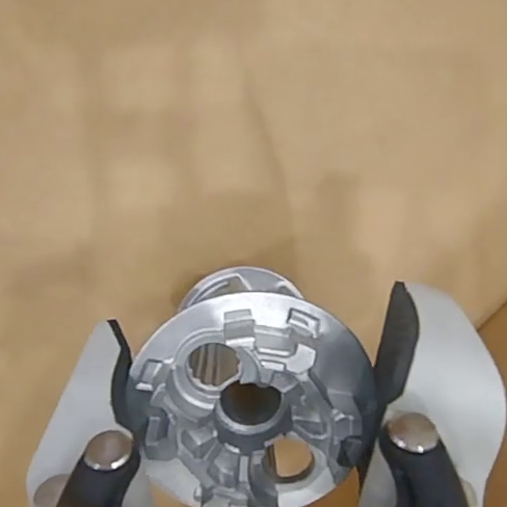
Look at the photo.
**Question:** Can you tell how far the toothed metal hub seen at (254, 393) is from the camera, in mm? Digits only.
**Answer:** 115

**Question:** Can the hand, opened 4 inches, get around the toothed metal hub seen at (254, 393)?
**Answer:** Yep

